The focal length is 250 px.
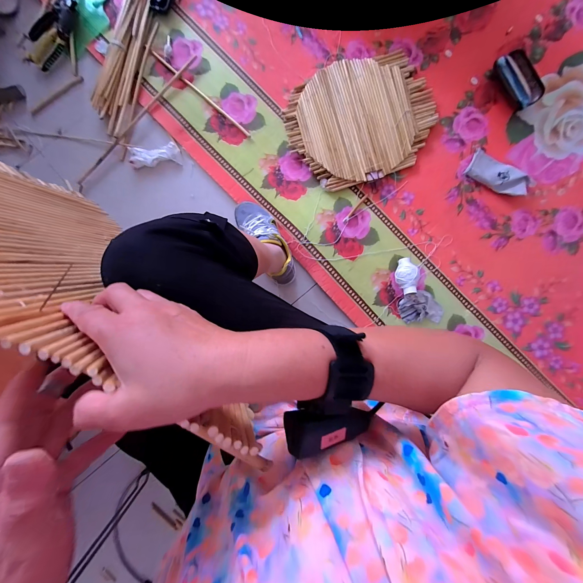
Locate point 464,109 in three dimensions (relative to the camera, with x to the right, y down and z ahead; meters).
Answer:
(0.503, -0.531, 0.723)

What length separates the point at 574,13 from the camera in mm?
738

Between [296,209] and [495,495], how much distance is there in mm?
658

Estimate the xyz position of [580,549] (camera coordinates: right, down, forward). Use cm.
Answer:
(12.1, 10.8, 10.4)

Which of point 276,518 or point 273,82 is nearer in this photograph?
point 276,518

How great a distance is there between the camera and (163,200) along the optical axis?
705 millimetres

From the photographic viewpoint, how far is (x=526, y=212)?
0.719 m

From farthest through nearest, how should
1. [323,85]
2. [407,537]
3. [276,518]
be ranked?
[323,85] → [276,518] → [407,537]

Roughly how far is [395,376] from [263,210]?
0.583 m

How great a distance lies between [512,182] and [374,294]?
19.47 inches

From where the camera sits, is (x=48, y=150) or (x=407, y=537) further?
(x=48, y=150)

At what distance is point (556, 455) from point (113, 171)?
0.972 meters

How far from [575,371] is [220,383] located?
40.31 inches

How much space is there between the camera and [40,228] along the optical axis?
0.306 metres

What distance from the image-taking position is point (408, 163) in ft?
2.316

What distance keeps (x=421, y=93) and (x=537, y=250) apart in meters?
0.565

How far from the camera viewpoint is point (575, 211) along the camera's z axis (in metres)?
0.716

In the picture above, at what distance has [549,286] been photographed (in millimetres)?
722

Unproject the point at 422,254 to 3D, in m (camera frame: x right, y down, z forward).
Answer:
(0.379, -0.108, 0.716)

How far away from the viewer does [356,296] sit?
0.697 meters

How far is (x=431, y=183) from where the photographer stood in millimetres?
721

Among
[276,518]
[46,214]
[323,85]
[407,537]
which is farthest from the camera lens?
[323,85]

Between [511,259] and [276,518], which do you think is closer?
[276,518]
